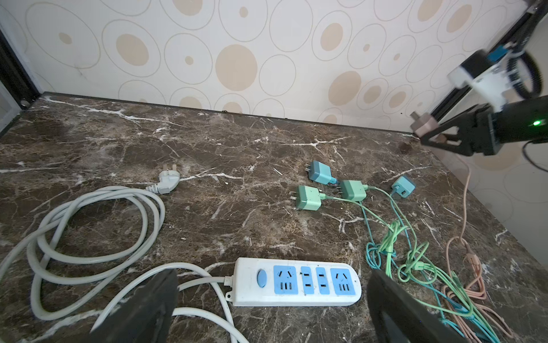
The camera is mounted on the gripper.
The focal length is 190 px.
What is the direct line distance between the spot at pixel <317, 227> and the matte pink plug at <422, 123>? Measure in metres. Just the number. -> 0.281
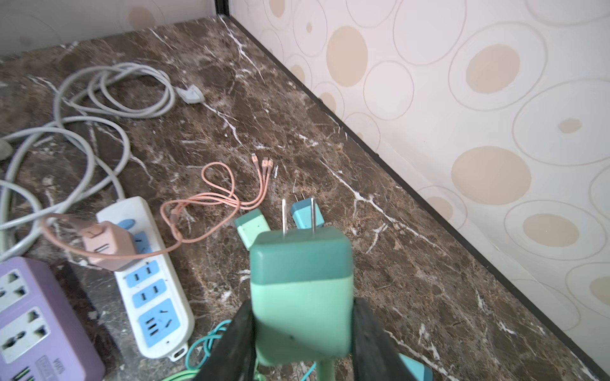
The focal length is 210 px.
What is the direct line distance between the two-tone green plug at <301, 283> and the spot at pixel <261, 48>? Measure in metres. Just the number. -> 0.620
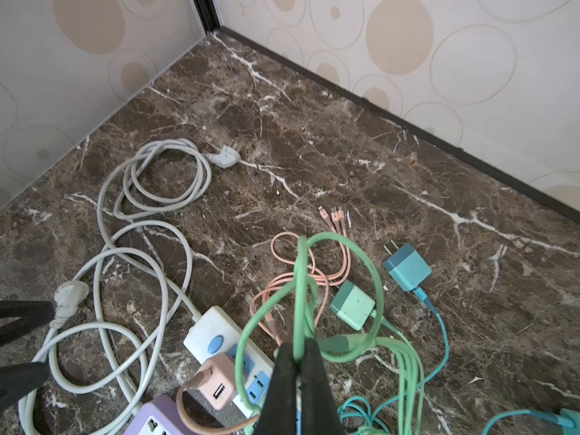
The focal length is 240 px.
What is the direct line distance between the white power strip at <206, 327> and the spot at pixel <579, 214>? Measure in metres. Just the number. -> 0.559
